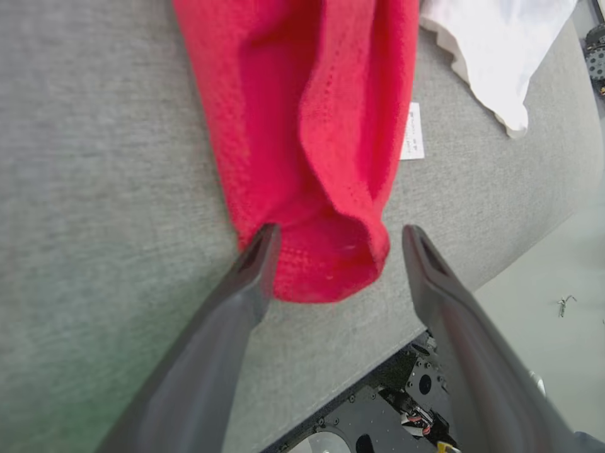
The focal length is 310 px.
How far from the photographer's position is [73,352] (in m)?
0.077

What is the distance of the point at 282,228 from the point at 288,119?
0.121 ft

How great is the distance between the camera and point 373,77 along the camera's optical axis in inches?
4.50

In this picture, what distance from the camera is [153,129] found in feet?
0.283

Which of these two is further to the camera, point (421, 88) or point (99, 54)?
point (421, 88)

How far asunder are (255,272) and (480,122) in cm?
17.6

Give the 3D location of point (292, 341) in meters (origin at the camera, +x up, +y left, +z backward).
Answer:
(-0.040, 0.003, -0.109)

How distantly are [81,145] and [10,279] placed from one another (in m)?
0.034

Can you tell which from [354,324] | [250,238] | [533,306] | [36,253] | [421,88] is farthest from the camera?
[533,306]

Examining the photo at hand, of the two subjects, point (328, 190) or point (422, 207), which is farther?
point (422, 207)

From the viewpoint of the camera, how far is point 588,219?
1457 mm

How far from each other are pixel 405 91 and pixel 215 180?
0.079 m

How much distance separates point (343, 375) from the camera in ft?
0.407

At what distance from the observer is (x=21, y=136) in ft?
0.237

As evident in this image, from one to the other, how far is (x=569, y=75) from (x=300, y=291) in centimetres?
42.3

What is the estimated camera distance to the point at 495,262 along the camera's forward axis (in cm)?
21.4

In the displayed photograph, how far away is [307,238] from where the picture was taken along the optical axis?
0.110m

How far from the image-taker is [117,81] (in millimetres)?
82

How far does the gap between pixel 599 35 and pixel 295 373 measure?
318.5cm

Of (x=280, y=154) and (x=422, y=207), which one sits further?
(x=422, y=207)

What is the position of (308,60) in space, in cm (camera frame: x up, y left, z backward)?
(5.7, -0.2, -10.2)

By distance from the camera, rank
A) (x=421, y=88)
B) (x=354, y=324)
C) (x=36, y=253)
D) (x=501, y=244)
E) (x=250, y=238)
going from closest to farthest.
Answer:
(x=36, y=253)
(x=250, y=238)
(x=354, y=324)
(x=421, y=88)
(x=501, y=244)

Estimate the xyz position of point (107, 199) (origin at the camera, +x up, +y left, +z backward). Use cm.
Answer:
(0.7, 4.9, -8.1)
